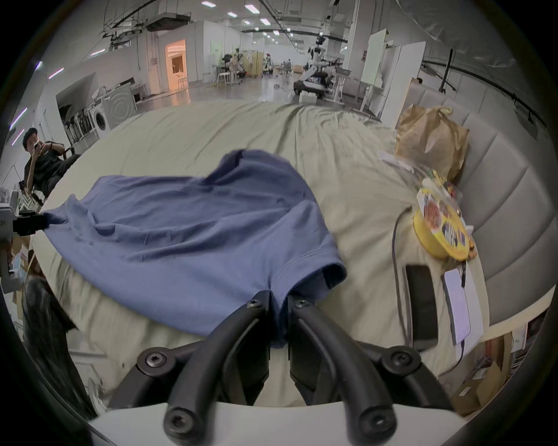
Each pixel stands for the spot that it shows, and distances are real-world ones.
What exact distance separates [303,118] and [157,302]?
2.390 feet

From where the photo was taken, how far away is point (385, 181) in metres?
0.373

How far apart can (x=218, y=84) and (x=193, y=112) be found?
16.706ft

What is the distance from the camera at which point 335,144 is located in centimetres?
46.3

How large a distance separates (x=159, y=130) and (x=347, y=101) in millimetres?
4379

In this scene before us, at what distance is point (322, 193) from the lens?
321 millimetres

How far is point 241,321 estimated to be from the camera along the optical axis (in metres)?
0.071

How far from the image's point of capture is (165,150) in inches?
15.35

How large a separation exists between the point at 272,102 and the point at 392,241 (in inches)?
33.72

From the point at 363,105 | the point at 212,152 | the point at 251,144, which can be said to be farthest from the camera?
the point at 363,105

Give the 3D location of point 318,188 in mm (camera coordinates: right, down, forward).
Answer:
(81, -72, 328)

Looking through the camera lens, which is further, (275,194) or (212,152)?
(212,152)

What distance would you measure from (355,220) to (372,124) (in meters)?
0.735

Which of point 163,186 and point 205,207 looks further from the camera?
point 163,186

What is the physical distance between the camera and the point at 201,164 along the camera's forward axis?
0.349 metres

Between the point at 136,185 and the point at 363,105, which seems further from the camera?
the point at 363,105

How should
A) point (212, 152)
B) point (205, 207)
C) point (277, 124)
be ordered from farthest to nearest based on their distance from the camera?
point (277, 124) → point (212, 152) → point (205, 207)

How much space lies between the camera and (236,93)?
3.085m

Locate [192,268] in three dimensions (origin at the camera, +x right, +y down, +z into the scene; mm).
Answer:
(-115, 59, 194)

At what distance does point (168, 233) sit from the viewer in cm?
21.9

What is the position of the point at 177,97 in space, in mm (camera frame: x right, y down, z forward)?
(-3009, -3731, 3309)

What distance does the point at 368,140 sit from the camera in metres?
0.527

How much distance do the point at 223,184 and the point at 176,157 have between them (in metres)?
0.214
